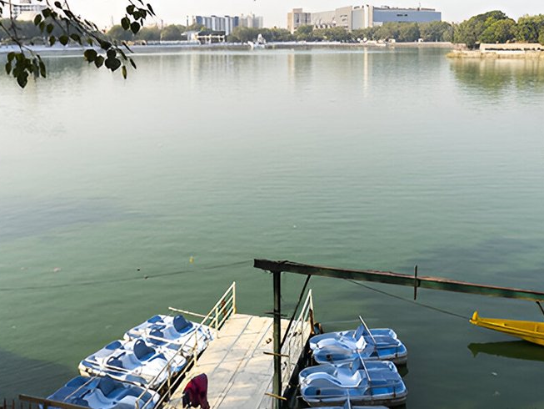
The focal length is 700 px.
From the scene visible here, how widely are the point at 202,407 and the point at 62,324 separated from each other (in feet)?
34.3

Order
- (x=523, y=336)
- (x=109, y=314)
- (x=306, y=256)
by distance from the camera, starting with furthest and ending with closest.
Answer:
1. (x=306, y=256)
2. (x=109, y=314)
3. (x=523, y=336)

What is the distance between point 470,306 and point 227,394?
11.7 meters

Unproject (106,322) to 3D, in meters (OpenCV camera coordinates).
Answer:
(-6.13, 4.37, 26.15)

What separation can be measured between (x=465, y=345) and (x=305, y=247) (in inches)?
456

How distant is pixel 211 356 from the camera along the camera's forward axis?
833 inches

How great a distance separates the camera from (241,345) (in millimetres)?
21856

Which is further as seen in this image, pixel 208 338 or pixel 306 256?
pixel 306 256

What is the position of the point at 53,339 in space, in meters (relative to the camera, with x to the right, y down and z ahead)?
(-7.68, 4.75, 24.98)

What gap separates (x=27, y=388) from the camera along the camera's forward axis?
21.6m

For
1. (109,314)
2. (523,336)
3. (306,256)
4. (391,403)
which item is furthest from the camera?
(306,256)

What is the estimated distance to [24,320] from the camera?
26.8m

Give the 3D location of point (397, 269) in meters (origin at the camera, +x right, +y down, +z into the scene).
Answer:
(5.55, 2.85, 30.50)

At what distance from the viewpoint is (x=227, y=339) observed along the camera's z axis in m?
22.3

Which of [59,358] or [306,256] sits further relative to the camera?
[306,256]

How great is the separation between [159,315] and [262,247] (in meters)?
10.1

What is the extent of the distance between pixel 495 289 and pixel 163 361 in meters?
10.3

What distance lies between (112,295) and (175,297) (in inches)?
104

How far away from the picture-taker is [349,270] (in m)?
15.9

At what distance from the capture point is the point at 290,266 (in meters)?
16.4

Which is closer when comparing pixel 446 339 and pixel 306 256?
pixel 446 339

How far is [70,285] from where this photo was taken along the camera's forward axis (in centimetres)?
3001

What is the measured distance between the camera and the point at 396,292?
28.4m
